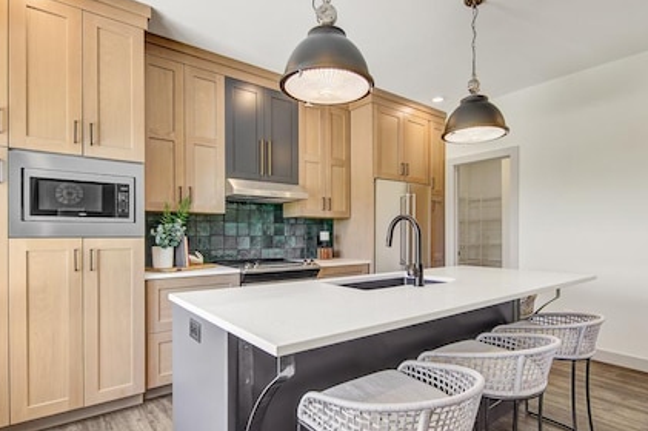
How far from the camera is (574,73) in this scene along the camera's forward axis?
3.70 meters

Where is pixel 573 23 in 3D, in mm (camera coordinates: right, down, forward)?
(1800, -1365, 2855)

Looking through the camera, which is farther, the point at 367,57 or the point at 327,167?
the point at 327,167

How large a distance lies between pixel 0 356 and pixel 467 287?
2.53m

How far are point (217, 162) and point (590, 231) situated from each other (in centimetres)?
340

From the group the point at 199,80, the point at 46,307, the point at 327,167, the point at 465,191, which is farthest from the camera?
the point at 465,191

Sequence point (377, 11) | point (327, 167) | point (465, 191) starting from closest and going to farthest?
1. point (377, 11)
2. point (327, 167)
3. point (465, 191)

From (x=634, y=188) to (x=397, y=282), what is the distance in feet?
8.17

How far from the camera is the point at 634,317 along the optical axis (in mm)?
3182

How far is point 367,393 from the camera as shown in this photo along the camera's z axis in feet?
4.07

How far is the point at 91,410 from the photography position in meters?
2.44

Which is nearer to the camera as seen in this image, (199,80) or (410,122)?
(199,80)

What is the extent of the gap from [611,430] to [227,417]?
2322 millimetres

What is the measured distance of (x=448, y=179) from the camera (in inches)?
193

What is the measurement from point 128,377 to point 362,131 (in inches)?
124

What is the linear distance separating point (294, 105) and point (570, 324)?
2.96m

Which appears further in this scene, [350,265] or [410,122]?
[410,122]

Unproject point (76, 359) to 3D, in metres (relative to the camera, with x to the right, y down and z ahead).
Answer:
(-1.50, 0.88, 2.35)

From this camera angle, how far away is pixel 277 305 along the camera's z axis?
55.5 inches

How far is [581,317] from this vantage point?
2.08 meters

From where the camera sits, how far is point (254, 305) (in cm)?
140

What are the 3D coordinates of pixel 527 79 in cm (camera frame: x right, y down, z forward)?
(200, -132, 387)

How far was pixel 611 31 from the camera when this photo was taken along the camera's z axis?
2949 mm
